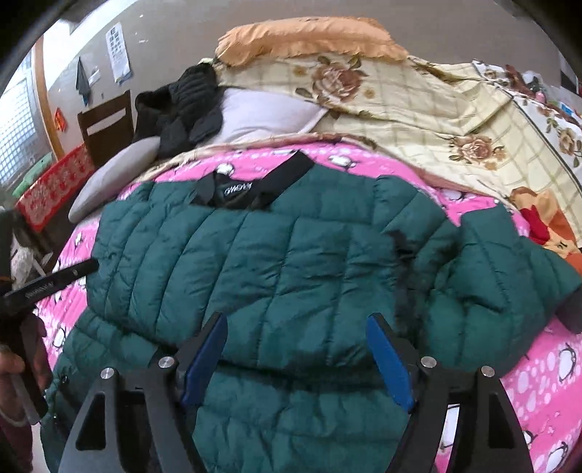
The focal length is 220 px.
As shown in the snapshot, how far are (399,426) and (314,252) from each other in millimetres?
162

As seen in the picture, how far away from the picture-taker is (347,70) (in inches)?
22.70

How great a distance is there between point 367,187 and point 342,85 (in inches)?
26.15

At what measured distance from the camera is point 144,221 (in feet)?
0.747

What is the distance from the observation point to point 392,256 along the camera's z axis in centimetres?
18.6

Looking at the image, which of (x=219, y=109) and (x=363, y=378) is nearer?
(x=363, y=378)

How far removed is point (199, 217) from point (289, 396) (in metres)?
0.193

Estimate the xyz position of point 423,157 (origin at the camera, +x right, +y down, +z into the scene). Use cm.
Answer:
(39.0, -30.3, 54.3)

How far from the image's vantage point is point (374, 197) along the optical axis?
22.7cm

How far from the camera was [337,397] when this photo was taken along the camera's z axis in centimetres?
15.0

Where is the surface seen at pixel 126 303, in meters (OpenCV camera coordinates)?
(-0.174, 0.047, 0.184)

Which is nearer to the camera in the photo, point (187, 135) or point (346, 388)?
point (346, 388)

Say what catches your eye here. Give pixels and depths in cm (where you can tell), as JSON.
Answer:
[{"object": "jacket", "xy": [255, 255], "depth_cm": 18.6}, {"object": "red cloth", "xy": [51, 193]}, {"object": "wooden chair", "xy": [106, 127]}, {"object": "floral cream quilt", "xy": [455, 109], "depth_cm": 55.3}]

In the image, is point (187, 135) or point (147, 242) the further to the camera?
point (187, 135)

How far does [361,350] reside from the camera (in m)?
0.147

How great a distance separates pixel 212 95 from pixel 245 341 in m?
0.835

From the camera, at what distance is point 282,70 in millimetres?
609

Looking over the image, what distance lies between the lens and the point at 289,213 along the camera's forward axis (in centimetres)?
23.1
